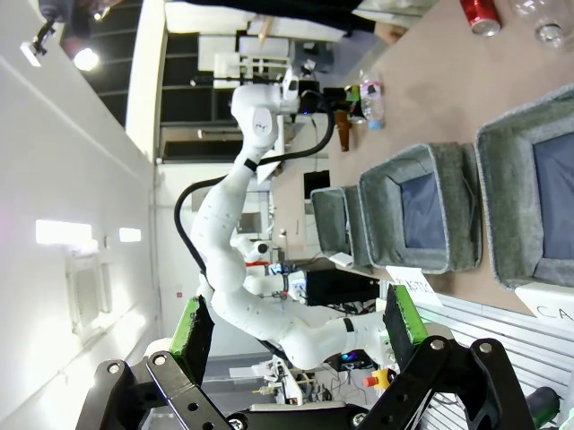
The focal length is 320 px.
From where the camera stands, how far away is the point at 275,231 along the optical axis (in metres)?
2.668

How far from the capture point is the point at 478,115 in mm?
480

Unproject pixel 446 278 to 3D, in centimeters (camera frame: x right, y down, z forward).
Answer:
(31.8, 11.4, 59.7)

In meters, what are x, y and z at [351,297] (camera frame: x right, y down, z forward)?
(0.404, 0.486, 2.013)

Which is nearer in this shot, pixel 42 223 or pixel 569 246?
pixel 569 246

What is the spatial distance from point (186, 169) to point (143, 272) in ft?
6.026

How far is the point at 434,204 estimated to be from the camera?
62.7cm

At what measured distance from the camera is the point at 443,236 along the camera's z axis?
1.971 ft

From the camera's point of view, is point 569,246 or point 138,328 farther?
point 138,328

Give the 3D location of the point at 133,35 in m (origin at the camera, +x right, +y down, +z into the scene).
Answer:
(-2.425, -2.928, 4.165)

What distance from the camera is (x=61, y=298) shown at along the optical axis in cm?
205.1

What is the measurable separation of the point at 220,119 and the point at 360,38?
122.75 inches

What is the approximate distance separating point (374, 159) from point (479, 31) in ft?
1.645

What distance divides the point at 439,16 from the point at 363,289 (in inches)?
68.51

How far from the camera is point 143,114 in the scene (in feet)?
14.291

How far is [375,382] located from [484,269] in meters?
0.728

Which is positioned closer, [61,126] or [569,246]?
[569,246]

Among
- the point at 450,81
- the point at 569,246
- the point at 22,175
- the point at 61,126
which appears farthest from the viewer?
the point at 61,126

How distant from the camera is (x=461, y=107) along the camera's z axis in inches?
20.47

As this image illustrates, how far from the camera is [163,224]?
199.52 inches

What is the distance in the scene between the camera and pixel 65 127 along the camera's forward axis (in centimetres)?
218.6

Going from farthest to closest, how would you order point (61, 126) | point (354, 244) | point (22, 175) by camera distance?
point (61, 126), point (22, 175), point (354, 244)

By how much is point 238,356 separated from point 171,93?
454.3cm
